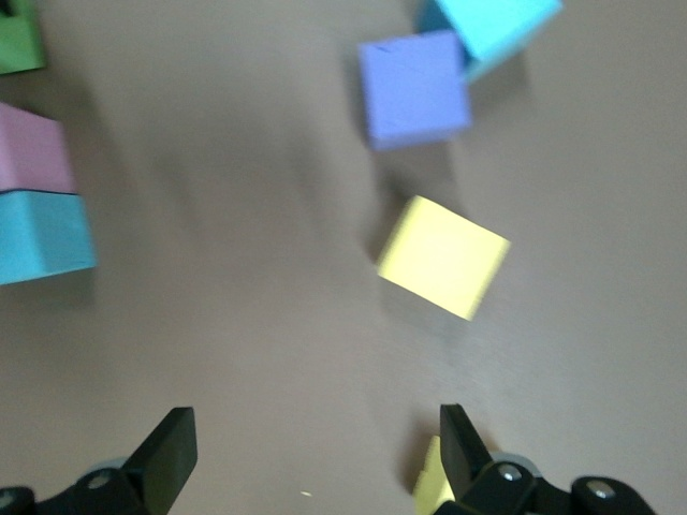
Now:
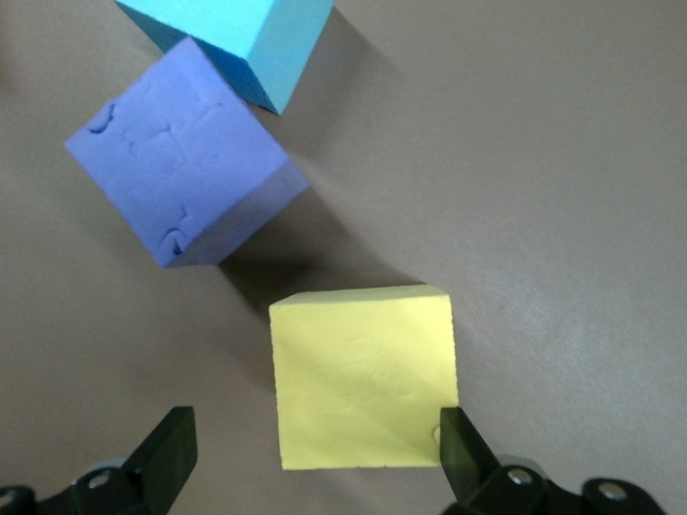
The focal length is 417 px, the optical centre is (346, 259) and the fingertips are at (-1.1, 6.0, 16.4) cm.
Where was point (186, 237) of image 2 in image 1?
[390, 129]
